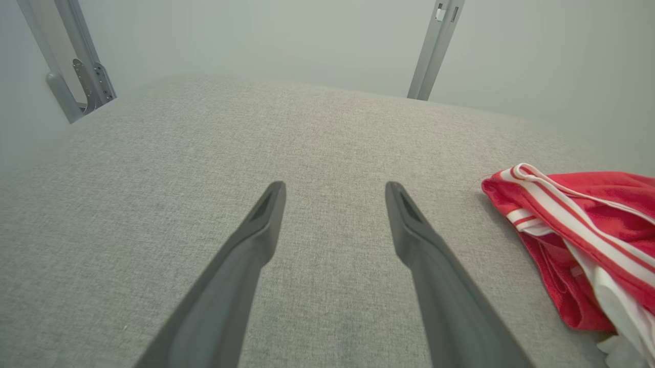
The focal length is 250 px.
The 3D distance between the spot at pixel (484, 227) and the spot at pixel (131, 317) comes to 27.0 cm.
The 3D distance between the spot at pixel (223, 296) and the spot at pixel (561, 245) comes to 23.6 cm.
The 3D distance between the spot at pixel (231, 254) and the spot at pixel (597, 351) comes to 24.8 cm.
